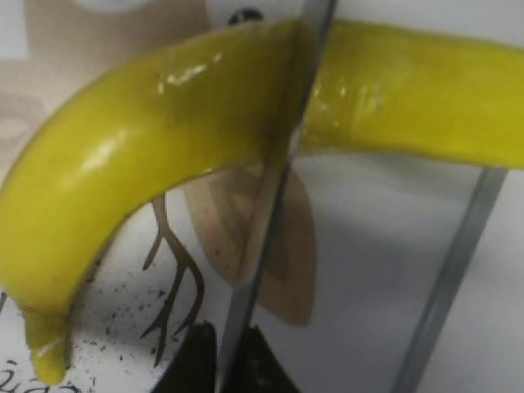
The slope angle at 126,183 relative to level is 21 deg.
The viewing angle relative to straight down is 12 deg.
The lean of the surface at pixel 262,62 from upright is 81 deg.
